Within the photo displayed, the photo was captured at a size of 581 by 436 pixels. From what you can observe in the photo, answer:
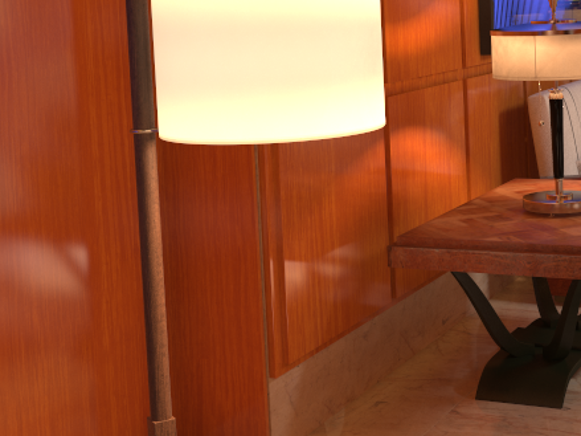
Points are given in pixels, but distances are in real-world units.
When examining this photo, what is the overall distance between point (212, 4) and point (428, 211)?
3289 mm

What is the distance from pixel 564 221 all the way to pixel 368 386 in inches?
36.8

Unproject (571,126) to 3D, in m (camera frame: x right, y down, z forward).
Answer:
(1.30, -0.42, 5.34)

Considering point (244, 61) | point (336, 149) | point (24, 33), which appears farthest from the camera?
point (336, 149)

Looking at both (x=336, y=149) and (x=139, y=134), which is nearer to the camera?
(x=139, y=134)

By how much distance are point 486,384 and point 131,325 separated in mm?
1288

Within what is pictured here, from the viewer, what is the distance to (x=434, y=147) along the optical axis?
15.3ft

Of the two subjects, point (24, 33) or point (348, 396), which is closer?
point (24, 33)

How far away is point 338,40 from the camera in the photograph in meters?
1.43

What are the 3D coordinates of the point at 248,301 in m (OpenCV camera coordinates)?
(-0.13, 0.25, 3.66)

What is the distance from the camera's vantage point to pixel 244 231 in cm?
362

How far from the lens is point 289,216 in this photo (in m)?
3.67

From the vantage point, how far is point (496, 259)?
3.76m

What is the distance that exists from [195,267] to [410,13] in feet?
4.48

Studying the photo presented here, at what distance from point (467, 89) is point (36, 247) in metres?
2.31

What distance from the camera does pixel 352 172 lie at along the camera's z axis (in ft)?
13.2

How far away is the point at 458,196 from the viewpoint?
4.91 m

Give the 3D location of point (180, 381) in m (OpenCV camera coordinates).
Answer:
(-0.34, 0.51, 3.84)

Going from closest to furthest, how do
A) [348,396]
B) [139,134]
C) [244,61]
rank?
[244,61], [139,134], [348,396]

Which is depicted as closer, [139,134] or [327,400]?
[139,134]

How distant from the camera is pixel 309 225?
3.79 m

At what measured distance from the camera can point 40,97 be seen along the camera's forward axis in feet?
10.6

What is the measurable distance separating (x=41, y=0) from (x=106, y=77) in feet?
1.11
